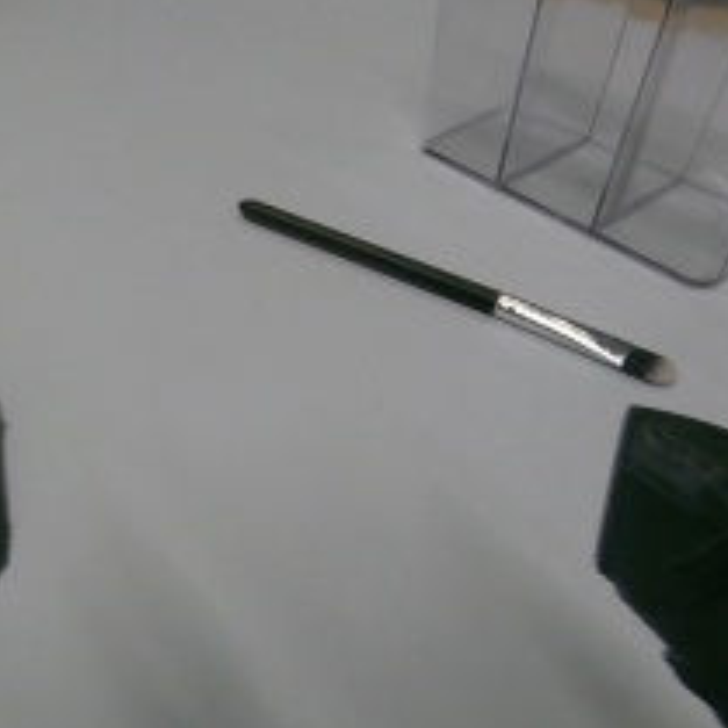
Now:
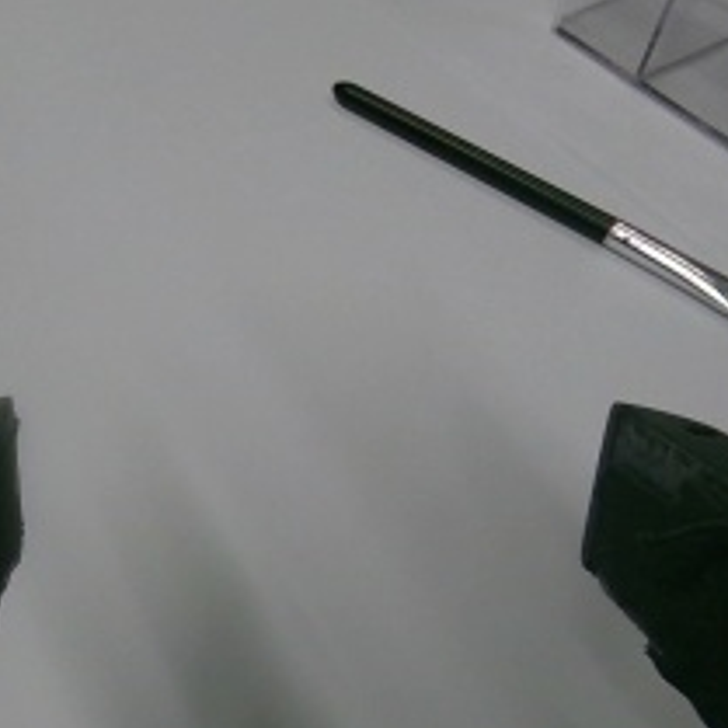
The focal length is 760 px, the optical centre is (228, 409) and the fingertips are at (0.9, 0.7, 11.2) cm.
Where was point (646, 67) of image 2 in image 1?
[502, 174]
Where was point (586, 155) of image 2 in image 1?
[466, 245]
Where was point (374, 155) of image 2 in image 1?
[282, 258]
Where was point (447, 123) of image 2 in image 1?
[343, 227]
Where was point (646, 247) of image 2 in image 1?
[530, 313]
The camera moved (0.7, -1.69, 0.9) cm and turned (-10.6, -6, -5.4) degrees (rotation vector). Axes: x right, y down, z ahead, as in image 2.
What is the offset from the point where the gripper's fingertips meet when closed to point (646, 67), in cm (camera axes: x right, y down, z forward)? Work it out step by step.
In image 1: (502, 174)
Lens distortion: small
Without the rotation = (502, 174) rotated by (10.6, 6, 5.4) degrees = (653, 28)
Parallax in y = 28 - 67 = -39 px
Pixels from centre = 28 - 409 = -381 px
Depth = (focal length * move down - pixels from centre * move ahead) / parallax = (760 * (-1.69) - (-381) * 0.9) / (-39) = (-1284.4 - (-342.9)) / (-39) = -941.5 / (-39) = 24.1 cm
Right of the camera = (x - centre x) * depth / focal length = (646 - 228) * 24.1 / 760 = 13.3 cm
Down from the camera = (y - centre y) * depth / focal length = (67 - 409) * 24.1 / 760 = -10.8 cm
Offset = (right, down, depth) - fingertips = (13.3, -10.8, 24.1) - (0.9, 0.7, 11.2) = (12.4, -11.5, 12.9) cm
Between the fingers? no
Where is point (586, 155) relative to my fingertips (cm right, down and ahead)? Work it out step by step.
In image 1: (466, 245)
Lens distortion: small
Without the rotation = (466, 245) rotated by (10.6, 6, 5.4) degrees = (597, 110)
Parallax in y = 110 - 155 = -45 px
Pixels from centre = 110 - 409 = -299 px
Depth = (focal length * move down - pixels from centre * move ahead) / parallax = (760 * (-1.69) - (-299) * 0.9) / (-45) = (-1284.4 - (-269.1)) / (-45) = -1015.3 / (-45) = 22.6 cm
Right of the camera ≈ 10.8 cm
Down from the camera ≈ -7.7 cm
Offset = (right, down, depth) - fingertips = (10.8, -7.7, 22.6) - (0.9, 0.7, 11.2) = (9.9, -8.4, 11.4) cm
Between the fingers? no
